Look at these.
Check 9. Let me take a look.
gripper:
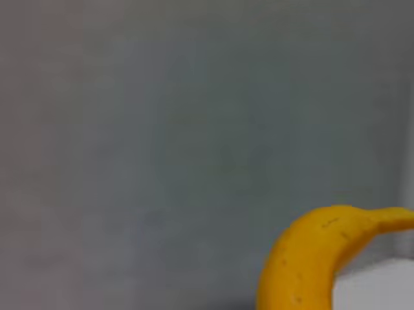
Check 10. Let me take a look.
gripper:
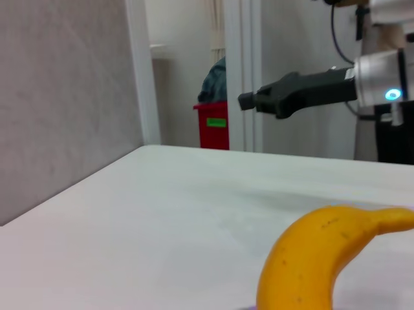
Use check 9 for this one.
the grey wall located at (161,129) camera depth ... 49.4 centimeters
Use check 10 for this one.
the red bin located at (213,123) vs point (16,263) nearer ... point (16,263)
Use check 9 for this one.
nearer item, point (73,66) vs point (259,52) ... point (73,66)
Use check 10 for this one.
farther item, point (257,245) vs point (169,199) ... point (169,199)
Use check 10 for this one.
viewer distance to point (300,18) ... 146.2 centimeters
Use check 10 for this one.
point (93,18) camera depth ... 76.1 centimeters
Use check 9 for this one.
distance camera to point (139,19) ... 46.8 centimeters
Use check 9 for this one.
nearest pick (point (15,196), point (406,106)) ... point (15,196)
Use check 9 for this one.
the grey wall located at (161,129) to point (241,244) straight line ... 23.1 centimeters
